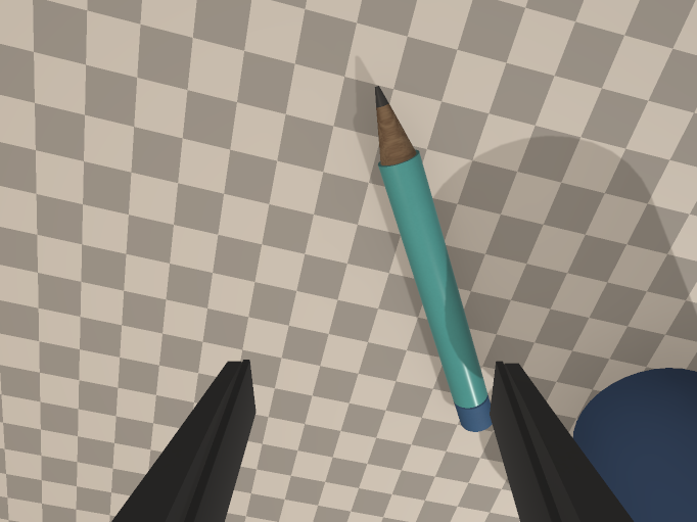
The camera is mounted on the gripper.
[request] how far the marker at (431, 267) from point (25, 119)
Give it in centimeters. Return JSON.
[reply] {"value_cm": 15.2}
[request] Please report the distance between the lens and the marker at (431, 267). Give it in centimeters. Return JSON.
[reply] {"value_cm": 19.1}
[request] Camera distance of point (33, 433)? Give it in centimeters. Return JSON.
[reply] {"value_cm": 25.1}
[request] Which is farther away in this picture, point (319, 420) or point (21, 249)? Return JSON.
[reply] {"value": "point (319, 420)"}
